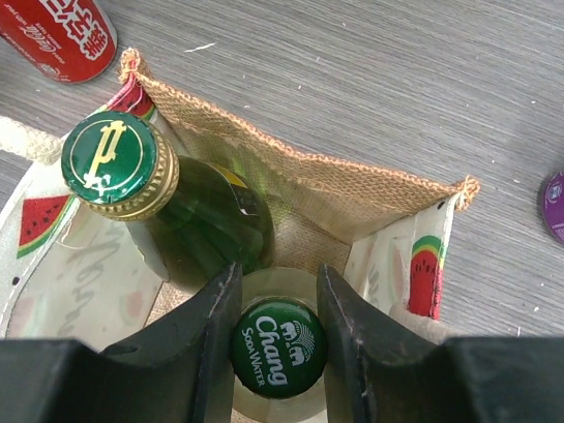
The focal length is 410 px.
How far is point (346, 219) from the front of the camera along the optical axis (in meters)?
0.203

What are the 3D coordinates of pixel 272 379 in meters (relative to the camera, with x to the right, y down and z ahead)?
(-0.002, 0.043, 0.102)

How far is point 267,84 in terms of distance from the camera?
12.17 inches

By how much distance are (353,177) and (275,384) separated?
3.08 inches

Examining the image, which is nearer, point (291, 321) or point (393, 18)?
point (291, 321)

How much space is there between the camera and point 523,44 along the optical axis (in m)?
0.313

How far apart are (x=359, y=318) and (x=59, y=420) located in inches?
2.66

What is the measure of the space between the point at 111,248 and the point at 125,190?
0.102m

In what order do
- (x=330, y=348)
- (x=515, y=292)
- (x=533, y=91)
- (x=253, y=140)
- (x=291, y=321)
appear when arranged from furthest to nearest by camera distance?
(x=533, y=91)
(x=515, y=292)
(x=253, y=140)
(x=291, y=321)
(x=330, y=348)

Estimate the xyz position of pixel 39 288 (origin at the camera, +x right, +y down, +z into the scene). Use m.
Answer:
(-0.094, 0.030, 0.156)

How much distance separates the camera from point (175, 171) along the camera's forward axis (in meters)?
0.110

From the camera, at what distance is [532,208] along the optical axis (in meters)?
0.287

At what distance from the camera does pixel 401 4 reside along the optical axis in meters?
0.321

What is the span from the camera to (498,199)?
289 mm

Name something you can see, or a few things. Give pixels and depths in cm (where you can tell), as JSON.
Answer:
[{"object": "green-capped Chang soda water bottle", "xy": [278, 345]}, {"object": "gold-rimmed cap", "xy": [115, 159], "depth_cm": 10.0}]

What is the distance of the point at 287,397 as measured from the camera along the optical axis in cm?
10.4

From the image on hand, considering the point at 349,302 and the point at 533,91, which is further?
the point at 533,91

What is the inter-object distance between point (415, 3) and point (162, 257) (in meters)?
0.288
